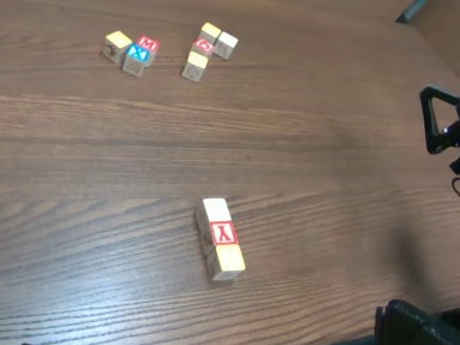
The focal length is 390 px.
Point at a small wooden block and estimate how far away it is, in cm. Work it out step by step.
Location: (117, 40)
Edges: (110, 58), (122, 32)
Size in the image = √((122 - 110)² + (58 - 32)²) = 29 px
Physical size ≈ 4.4 cm
Depth = focal length × physical size / size in the image = 390 × 4.4 / 29 = 59.2 cm
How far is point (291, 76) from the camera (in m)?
0.741
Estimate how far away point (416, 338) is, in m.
0.080
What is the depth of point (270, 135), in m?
0.624
